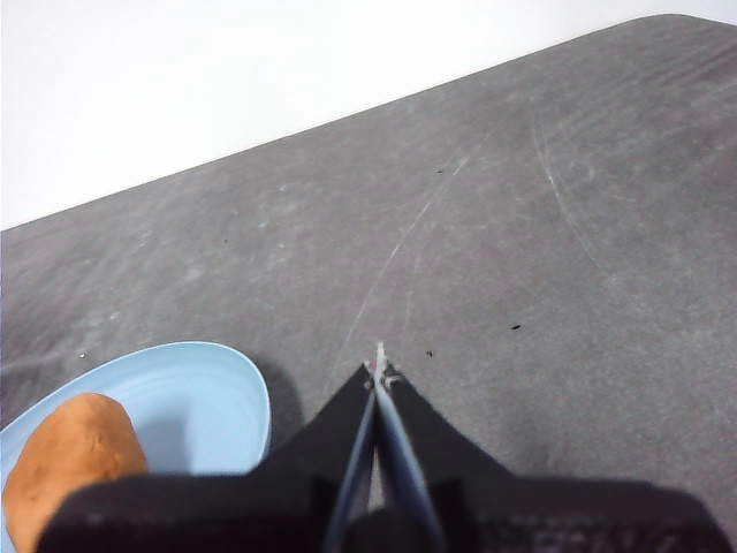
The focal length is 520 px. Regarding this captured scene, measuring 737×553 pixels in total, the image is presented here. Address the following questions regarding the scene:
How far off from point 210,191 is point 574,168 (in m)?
0.435

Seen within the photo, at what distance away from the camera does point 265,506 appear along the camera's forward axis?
5.3 cm

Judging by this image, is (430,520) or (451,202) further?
(451,202)

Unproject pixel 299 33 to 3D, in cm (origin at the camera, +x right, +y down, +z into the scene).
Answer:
(-10.4, -32.2, 69.6)

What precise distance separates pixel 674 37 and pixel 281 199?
20.01 inches

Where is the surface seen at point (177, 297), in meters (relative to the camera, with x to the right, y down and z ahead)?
(-0.175, 0.020, 0.456)

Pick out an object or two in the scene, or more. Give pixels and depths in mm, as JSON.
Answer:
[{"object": "plate", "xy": [206, 392], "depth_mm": 332}]

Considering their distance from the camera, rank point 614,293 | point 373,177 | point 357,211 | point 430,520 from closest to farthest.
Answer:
1. point 430,520
2. point 614,293
3. point 357,211
4. point 373,177

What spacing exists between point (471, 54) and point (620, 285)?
53.6 cm

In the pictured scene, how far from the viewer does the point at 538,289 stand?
32.6 centimetres

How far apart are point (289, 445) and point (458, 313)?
0.826 ft

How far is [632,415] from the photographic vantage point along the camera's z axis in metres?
0.238

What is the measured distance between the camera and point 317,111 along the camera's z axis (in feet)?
2.473

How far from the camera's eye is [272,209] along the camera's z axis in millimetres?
556

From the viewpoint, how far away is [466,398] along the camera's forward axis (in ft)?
0.900

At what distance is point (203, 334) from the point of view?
396 millimetres

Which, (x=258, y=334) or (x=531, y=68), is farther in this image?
(x=531, y=68)

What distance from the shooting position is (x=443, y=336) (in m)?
0.317
